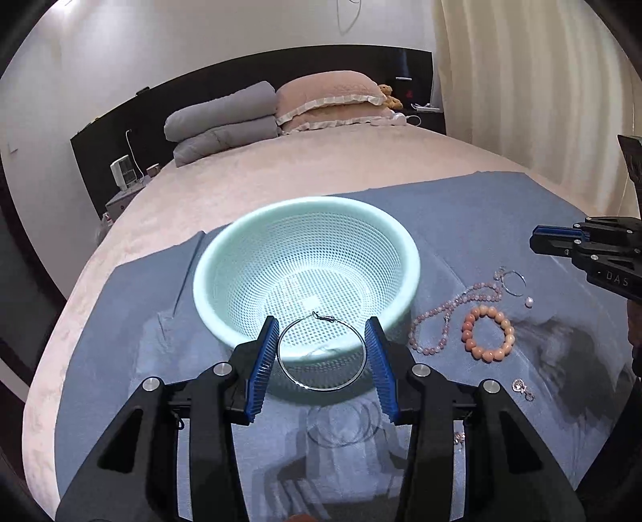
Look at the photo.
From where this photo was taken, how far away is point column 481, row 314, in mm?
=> about 232mm
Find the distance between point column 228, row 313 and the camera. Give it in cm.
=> about 22.0cm
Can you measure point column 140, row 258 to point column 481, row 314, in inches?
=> about 23.7in
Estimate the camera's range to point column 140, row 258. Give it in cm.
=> about 42.5cm
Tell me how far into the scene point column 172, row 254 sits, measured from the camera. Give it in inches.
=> about 16.1in
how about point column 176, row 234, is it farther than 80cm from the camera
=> nope
